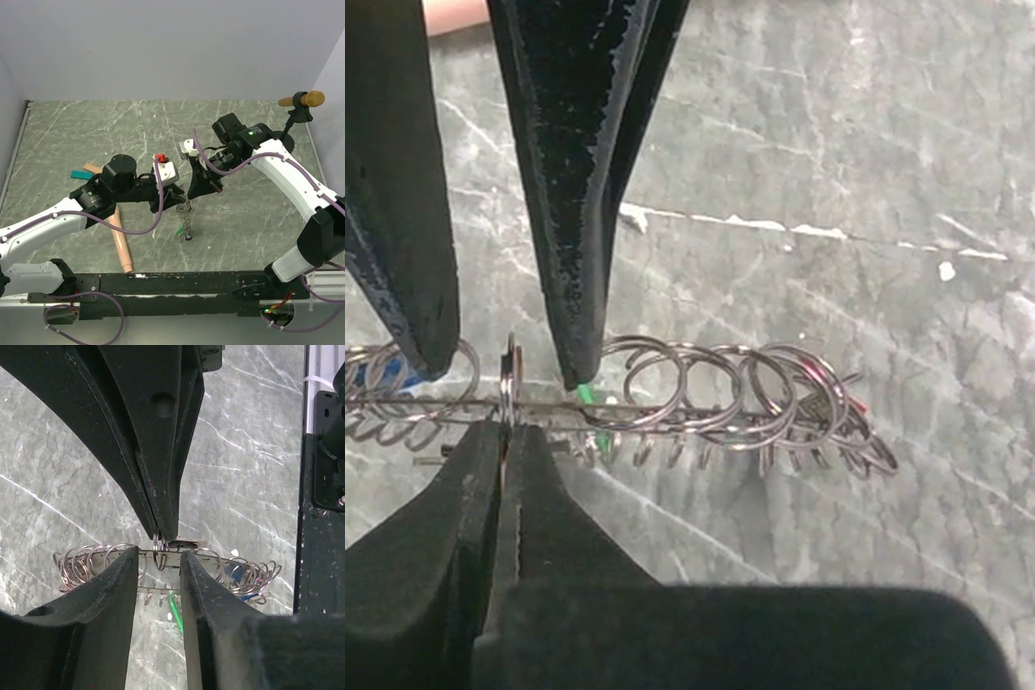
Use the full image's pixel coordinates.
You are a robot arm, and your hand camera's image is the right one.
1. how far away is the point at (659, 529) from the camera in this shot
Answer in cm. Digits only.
34.3
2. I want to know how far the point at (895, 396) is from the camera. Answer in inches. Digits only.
13.6
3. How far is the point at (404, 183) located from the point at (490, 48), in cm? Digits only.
27.5
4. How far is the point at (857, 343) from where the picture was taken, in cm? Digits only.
34.9
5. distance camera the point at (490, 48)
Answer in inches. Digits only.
14.6
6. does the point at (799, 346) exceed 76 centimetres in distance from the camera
No.
